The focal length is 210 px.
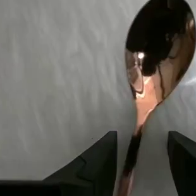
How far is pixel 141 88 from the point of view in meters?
0.102

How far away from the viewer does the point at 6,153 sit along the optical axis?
13.7 centimetres

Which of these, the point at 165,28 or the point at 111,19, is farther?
the point at 111,19

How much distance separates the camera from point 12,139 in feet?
0.447

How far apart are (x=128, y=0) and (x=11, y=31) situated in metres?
0.077

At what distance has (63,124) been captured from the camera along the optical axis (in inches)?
4.92

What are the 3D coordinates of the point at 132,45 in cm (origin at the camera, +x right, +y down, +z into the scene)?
(1.8, -2.7, 10.2)

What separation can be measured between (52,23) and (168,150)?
10.1 centimetres

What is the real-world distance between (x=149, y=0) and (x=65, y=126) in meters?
0.085

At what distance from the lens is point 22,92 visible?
0.135 metres

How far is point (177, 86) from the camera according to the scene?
104mm

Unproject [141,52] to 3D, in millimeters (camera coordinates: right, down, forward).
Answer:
(22, -23, 101)

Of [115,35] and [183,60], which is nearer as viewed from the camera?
[183,60]

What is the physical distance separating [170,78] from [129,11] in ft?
0.151

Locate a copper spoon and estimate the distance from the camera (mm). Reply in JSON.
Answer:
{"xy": [156, 57], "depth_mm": 98}

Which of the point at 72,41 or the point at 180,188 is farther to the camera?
the point at 72,41

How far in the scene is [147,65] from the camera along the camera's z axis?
0.100 meters

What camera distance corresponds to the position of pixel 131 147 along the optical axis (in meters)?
0.108
